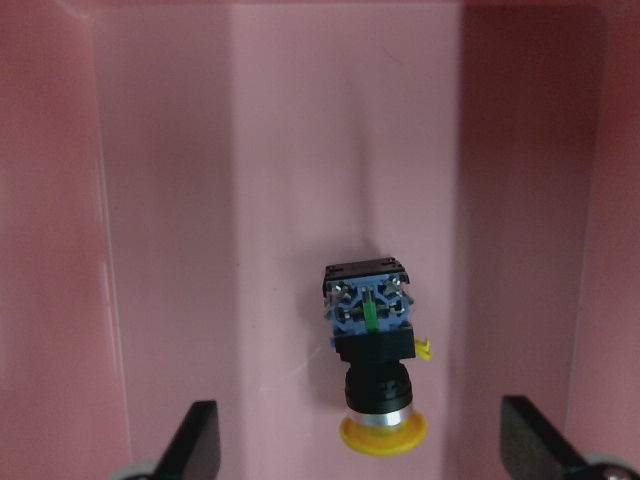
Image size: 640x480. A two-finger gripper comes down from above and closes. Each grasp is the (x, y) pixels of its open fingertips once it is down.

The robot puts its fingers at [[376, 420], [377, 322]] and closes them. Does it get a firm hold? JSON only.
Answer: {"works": false, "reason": "finger_hits_object"}

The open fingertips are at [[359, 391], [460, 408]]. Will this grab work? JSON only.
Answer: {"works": false, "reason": "finger_hits_object"}

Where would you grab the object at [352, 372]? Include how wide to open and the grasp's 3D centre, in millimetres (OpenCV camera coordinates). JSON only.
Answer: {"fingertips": [[306, 350], [446, 333]], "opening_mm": 64, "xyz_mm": [25, 46, 211]}

